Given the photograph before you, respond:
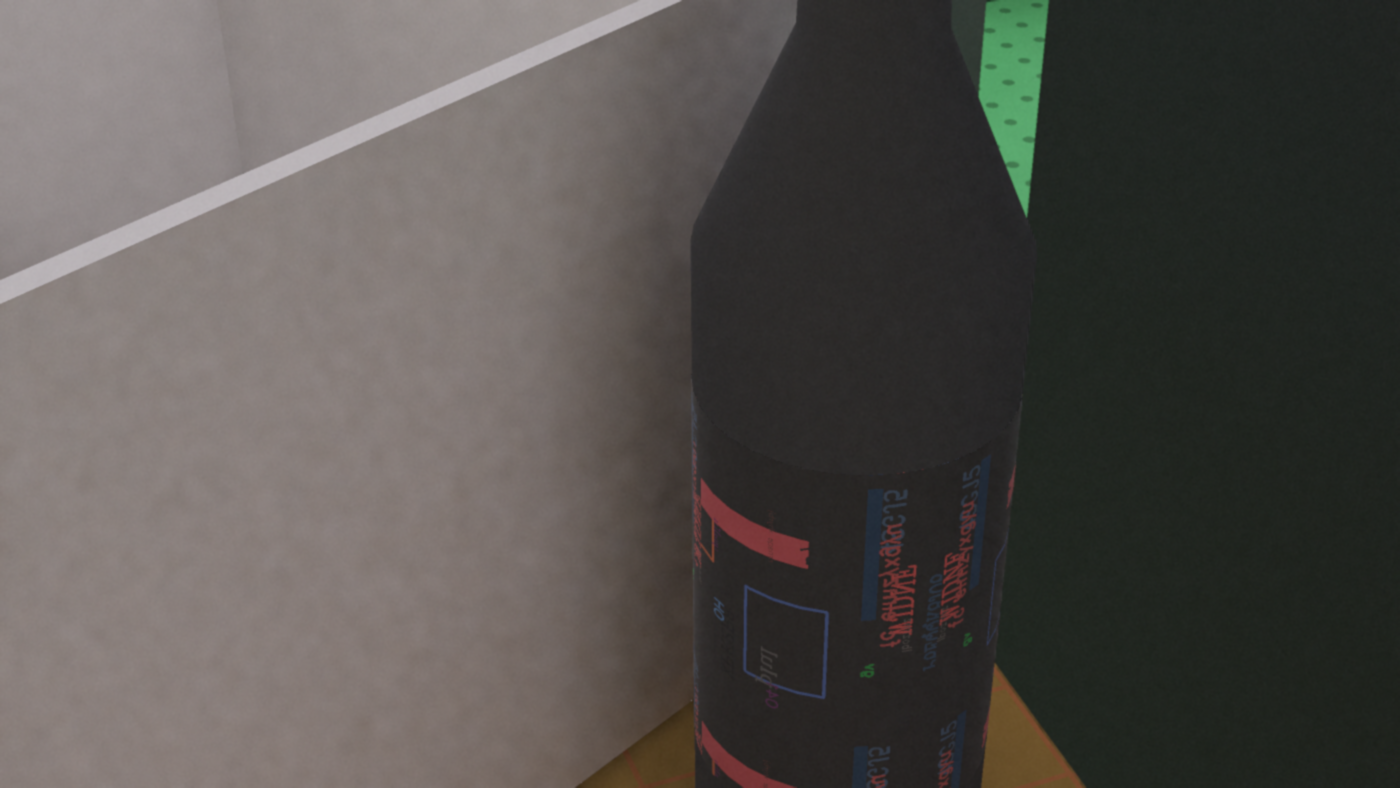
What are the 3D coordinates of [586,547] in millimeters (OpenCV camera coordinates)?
(-29, 40, 528)

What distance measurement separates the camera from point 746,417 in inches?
17.52

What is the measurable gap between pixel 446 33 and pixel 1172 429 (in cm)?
54.5

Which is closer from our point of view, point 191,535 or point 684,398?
point 191,535

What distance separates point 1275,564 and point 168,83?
1.844 ft

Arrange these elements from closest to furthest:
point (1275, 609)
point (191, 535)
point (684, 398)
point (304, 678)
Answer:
1. point (191, 535)
2. point (304, 678)
3. point (684, 398)
4. point (1275, 609)

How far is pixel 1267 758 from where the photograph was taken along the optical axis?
1012 millimetres

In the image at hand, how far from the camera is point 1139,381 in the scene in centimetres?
105.4

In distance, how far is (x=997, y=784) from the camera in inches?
22.51

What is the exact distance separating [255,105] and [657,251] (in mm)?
251

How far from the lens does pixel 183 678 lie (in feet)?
1.436

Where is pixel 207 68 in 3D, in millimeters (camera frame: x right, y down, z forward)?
(-167, -110, 695)

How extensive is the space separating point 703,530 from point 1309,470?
52.2cm

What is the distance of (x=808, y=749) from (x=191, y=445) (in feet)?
0.550

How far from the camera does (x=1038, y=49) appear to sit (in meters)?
2.410

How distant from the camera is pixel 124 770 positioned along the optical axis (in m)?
0.435

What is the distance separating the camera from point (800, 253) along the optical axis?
0.421m

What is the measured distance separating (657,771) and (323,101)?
247 mm

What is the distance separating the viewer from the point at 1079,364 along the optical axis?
1112 millimetres

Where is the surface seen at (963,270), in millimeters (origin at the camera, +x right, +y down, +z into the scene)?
(54, -25, 423)

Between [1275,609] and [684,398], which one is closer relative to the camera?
[684,398]

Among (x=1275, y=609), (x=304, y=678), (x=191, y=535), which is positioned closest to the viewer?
(x=191, y=535)

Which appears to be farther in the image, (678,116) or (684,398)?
(684,398)
